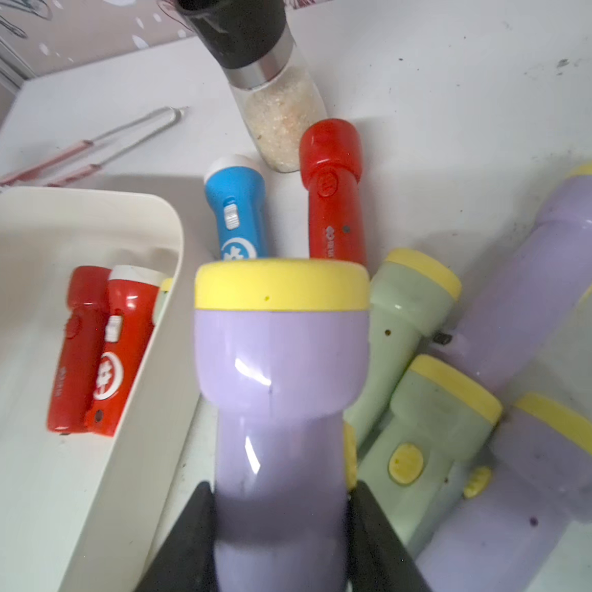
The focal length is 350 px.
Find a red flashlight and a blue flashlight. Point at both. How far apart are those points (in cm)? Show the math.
Red flashlight: pixel (88, 279), depth ≈ 27.3 cm
Blue flashlight: pixel (234, 182), depth ≈ 25.6 cm
Difference in the image plane ≈ 13.6 cm
Depth difference = 27.3 − 25.6 = 1.7 cm
Total distance = √(difference in the image plane² + depth difference²) = √(13.6² + 1.7²) = 13.7 cm
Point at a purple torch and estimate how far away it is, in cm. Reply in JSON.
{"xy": [282, 314], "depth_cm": 7.2}
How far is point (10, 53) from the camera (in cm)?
55.9
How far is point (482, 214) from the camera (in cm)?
22.3
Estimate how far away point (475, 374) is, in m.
0.166
